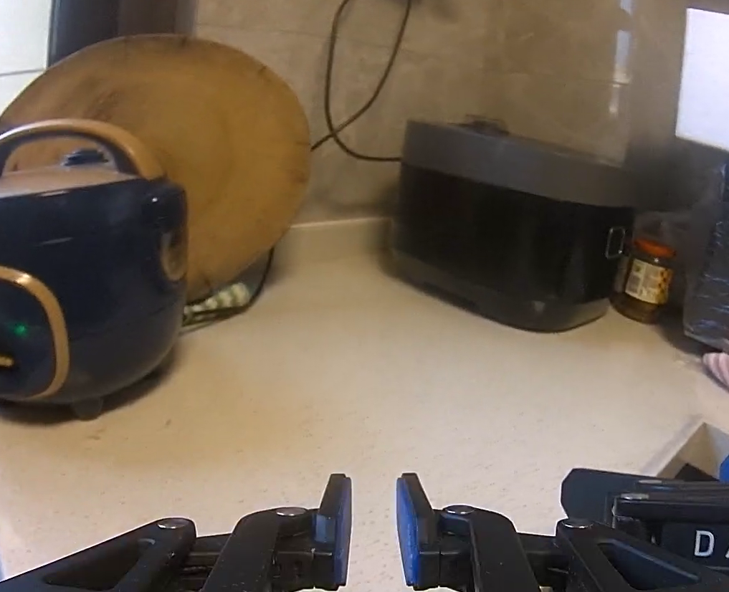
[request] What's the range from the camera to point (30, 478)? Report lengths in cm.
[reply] It's 30.5 centimeters away.
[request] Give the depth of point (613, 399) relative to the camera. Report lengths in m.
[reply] Maybe 0.483 meters.
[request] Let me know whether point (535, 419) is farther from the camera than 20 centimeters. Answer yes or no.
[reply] Yes
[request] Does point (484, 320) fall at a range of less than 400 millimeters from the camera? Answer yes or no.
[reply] No
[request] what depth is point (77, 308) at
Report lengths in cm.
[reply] Looks like 32.7 centimeters.
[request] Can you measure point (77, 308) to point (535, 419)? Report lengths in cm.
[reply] Approximately 37.6 centimeters.
